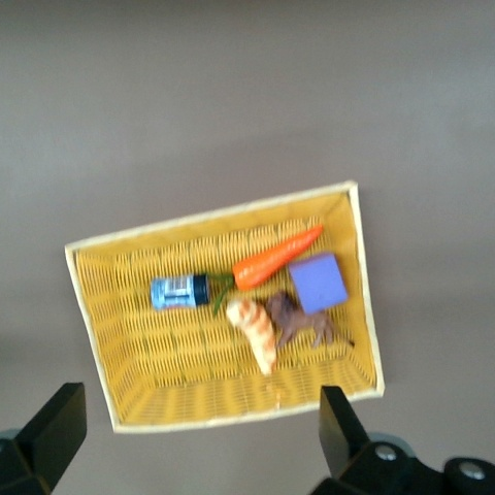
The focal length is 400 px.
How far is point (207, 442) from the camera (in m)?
0.627
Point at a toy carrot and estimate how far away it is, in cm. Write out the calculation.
Pixel: (253, 270)
Opposite edges: (221, 290), (322, 226)
Span in the image = √((322 - 221)² + (290 - 226)²) = 120 px
Actual span ≈ 16.9 cm
Depth = focal length × actual span / span in the image = 400 × 16.9 / 120 = 56.3 cm
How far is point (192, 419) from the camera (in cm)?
56.1
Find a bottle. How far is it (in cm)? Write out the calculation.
Pixel: (188, 291)
Opposite edges: (150, 294), (209, 289)
Span in the image = √((209 - 150)² + (294 - 289)²) = 59 px
Actual span ≈ 8.1 cm
Depth = focal length × actual span / span in the image = 400 × 8.1 / 59 = 54.9 cm
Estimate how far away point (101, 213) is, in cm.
58.4
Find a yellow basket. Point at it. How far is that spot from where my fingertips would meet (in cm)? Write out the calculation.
Where the fingertips would meet: at (207, 394), depth ≈ 16.4 cm
Yellow basket: at (176, 370), depth ≈ 61.2 cm
Forward = object depth - fingertip depth = 61.2 - 16.4 = 44.8 cm
Right of the fingertips ≈ -7.6 cm
Down from the fingertips ≈ 12.7 cm
Total distance = √(forward² + right² + down²) = √(44.8² + (-7.6)² + 12.7²) = 47.2 cm
